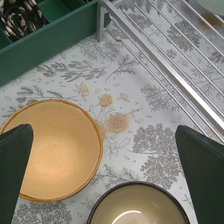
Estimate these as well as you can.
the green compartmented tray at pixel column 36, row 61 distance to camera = 36.5 centimeters
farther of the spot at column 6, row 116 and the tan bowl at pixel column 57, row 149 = the spot at column 6, row 116
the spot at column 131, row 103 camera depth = 37.1 centimeters
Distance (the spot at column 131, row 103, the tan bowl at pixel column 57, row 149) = 14.4 centimeters
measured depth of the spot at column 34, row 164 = 26.0 centimeters
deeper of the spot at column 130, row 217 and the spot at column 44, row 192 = the spot at column 130, row 217
